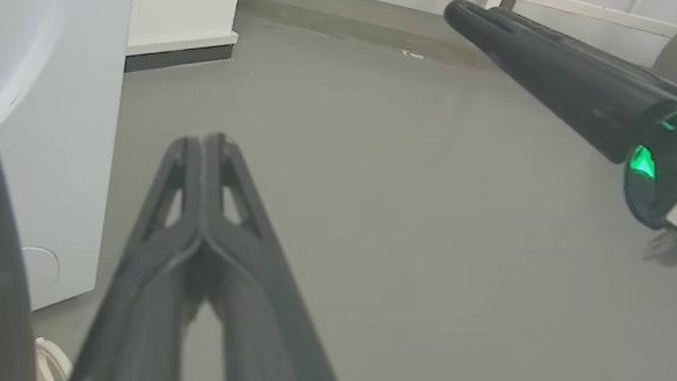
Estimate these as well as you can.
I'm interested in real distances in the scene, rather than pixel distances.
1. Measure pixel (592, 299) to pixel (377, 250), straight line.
38 centimetres
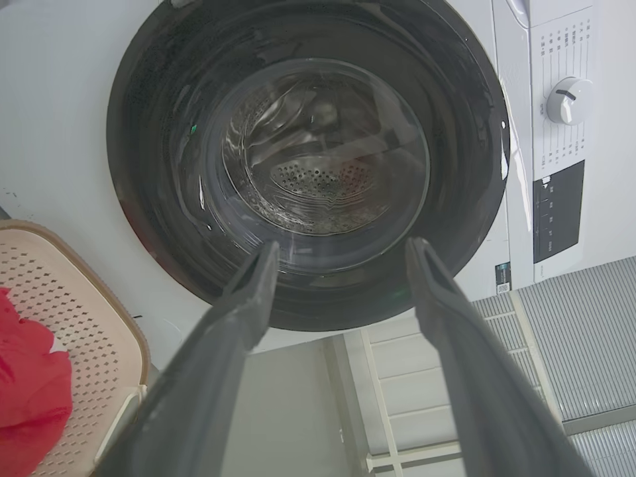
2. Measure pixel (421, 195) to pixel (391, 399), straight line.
181 centimetres
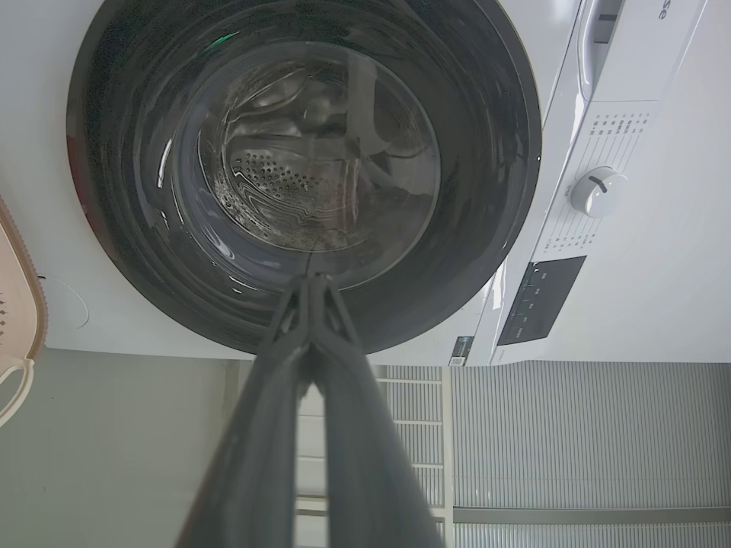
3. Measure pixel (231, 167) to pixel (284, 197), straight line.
8 centimetres
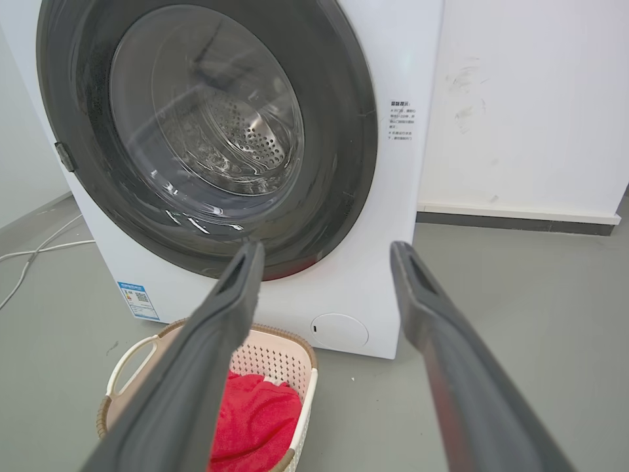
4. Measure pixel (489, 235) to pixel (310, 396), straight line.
87 centimetres
